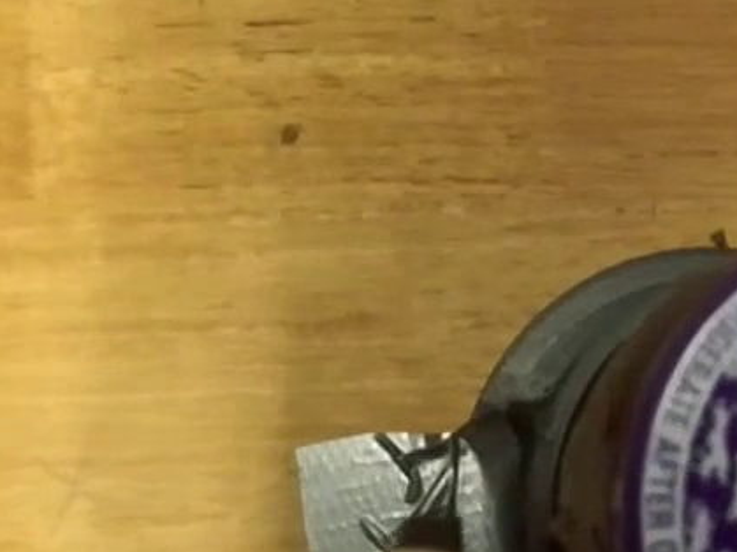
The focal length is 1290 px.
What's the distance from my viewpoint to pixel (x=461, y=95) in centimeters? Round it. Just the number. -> 28
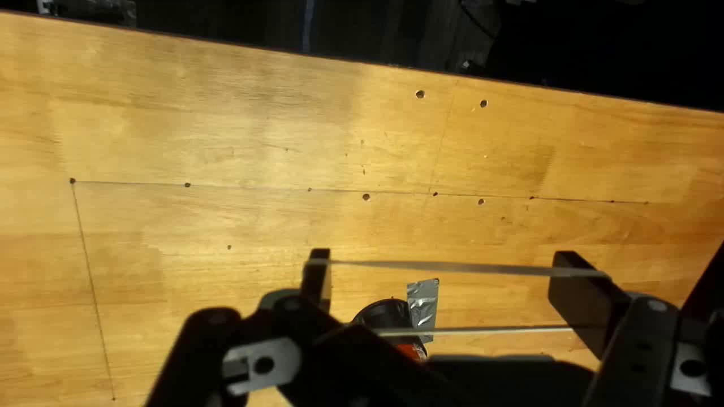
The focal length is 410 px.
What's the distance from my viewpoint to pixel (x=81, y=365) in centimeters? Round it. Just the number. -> 50
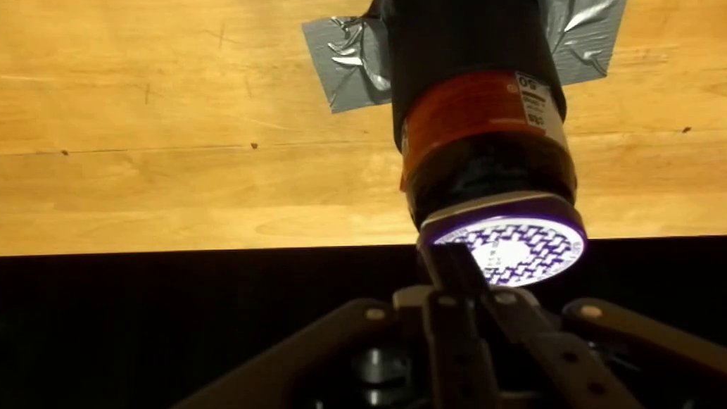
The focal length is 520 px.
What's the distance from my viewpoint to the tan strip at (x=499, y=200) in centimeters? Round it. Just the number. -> 18
